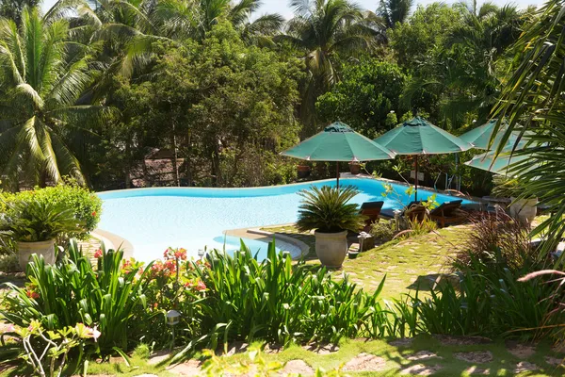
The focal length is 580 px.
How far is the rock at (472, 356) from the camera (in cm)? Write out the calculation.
Opposite edges: (456, 357), (493, 357)
Actual size ≈ 27.9 cm
Size in the image = 493 − 456 = 37 px
Distance from the camera = focal length × actual size / size in the image = 580 × 27.9 / 37 = 437.4 cm
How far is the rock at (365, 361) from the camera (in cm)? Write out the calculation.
Opposite edges: (345, 363), (386, 362)
Actual size ≈ 30.6 cm
Size in the image = √((386 − 345)² + (363 − 362)²) = 41 px
Distance from the camera = focal length × actual size / size in the image = 580 × 30.6 / 41 = 432.9 cm
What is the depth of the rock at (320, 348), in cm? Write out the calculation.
Opposite edges: (302, 347), (339, 348)
Actual size ≈ 30.3 cm
Size in the image = √((339 − 302)² + (348 − 347)²) = 37 px
Distance from the camera = focal length × actual size / size in the image = 580 × 30.3 / 37 = 475.0 cm
